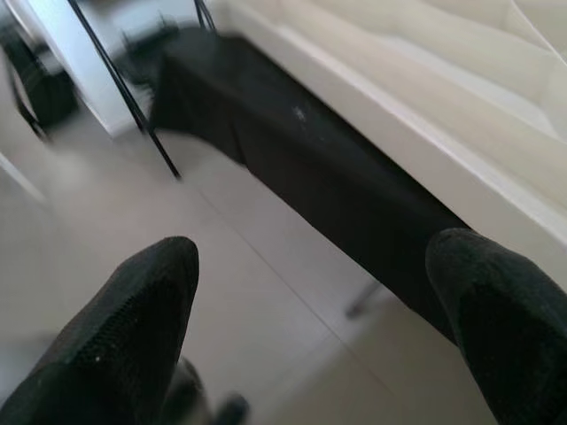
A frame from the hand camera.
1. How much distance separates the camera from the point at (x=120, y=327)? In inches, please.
2.5 in
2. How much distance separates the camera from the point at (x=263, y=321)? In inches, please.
35.0 in
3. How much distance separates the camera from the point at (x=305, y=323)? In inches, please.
34.4 in
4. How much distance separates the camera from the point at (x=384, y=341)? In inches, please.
32.6 in
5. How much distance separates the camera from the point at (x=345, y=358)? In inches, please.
32.4 in
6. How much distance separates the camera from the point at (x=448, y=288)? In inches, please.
3.4 in
